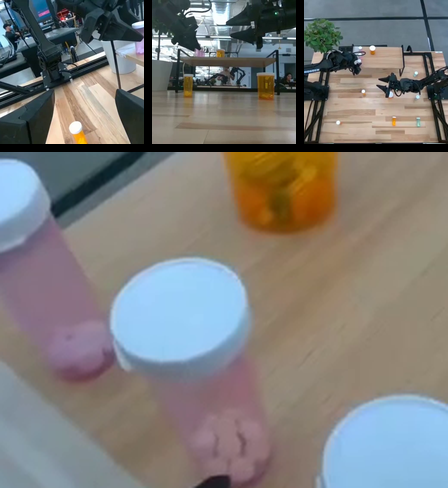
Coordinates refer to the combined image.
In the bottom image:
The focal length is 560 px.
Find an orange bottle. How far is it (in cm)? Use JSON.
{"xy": [280, 156], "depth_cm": 18.0}
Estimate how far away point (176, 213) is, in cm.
21.5
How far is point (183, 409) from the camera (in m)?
0.121
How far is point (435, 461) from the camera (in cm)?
8.6
